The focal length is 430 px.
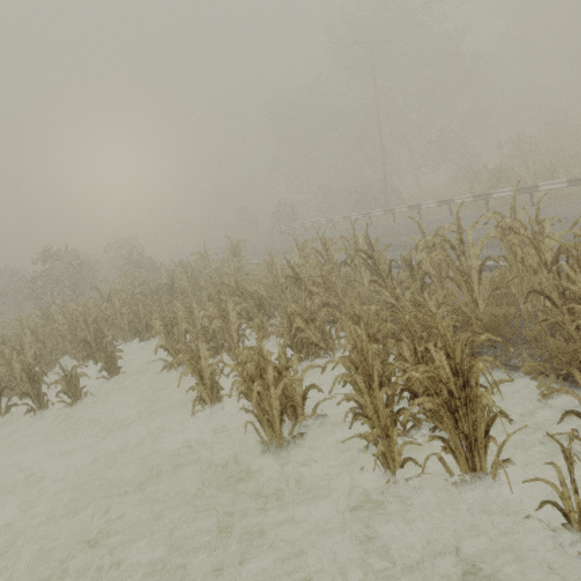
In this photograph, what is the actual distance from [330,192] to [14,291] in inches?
1157

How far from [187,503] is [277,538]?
1595 millimetres

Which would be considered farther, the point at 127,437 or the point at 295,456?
the point at 127,437

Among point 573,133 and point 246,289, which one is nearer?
point 246,289

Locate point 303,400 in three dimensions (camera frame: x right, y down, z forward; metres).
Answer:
(0.17, 1.51, 5.89)

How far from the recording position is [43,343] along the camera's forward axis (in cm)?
1229

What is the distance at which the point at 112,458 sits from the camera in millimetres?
7437

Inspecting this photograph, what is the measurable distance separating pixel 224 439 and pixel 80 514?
2272mm

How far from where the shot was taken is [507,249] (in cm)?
658

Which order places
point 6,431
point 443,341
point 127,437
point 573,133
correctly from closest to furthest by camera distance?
point 443,341, point 127,437, point 6,431, point 573,133

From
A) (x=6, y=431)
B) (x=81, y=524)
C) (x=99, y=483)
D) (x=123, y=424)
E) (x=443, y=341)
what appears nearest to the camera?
(x=443, y=341)

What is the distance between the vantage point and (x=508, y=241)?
21.5 feet

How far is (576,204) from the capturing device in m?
14.1

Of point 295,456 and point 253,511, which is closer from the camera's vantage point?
point 253,511

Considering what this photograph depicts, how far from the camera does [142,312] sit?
41.7ft

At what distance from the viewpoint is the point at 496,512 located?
4283mm

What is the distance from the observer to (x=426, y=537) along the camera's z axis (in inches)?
166
